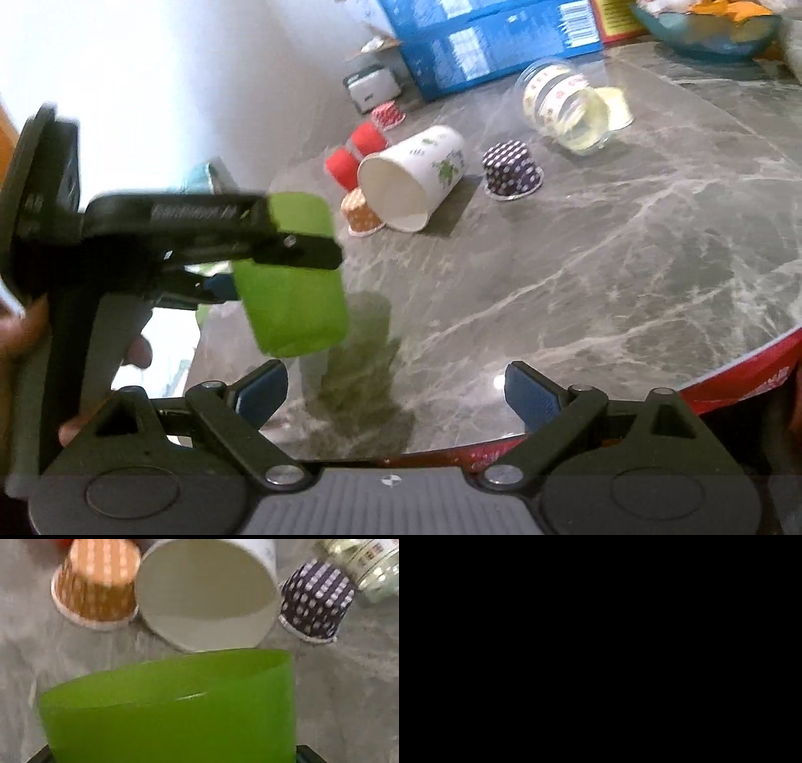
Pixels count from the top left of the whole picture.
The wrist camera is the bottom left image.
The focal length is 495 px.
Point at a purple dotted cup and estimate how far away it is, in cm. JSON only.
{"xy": [316, 596], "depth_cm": 28.7}
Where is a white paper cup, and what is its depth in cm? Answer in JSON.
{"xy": [211, 583], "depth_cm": 23.7}
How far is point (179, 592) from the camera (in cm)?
24.4
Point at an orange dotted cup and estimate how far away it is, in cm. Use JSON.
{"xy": [101, 580], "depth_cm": 23.8}
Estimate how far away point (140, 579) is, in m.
0.244
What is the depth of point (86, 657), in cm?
24.3
